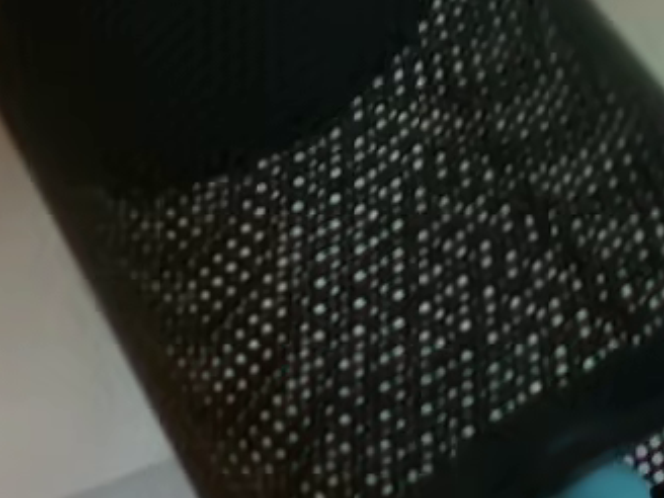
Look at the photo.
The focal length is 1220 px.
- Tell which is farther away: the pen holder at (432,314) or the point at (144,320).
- the point at (144,320)
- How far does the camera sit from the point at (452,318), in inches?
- approx. 4.9 inches
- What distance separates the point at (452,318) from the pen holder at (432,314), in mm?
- approx. 2 millimetres
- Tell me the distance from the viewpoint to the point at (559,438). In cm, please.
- approx. 11.2 centimetres
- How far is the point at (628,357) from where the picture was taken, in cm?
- approx. 11.6 centimetres
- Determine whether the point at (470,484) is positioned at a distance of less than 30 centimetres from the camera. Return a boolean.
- true
